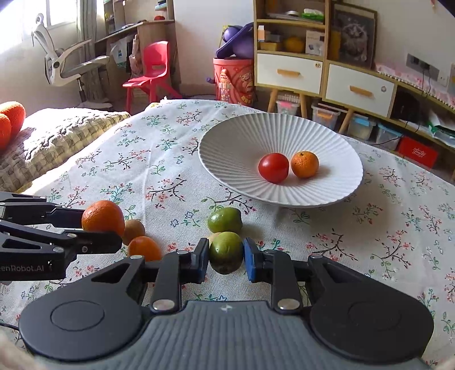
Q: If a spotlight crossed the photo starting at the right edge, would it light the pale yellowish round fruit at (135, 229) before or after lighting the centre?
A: after
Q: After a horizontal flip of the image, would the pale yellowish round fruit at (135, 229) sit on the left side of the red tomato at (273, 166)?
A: no
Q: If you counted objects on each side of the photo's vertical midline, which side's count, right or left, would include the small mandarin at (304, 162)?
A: right
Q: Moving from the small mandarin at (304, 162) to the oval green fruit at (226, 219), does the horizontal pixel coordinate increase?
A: no
